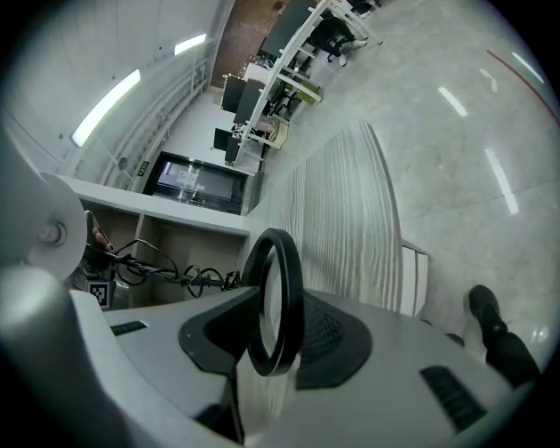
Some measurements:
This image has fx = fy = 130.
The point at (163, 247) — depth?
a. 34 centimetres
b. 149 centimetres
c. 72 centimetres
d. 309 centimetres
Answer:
a
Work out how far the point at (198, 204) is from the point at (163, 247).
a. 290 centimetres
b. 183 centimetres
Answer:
a
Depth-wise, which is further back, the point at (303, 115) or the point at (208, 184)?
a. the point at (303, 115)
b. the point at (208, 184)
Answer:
b
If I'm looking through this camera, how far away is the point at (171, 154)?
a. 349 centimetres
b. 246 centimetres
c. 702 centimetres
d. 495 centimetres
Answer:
b
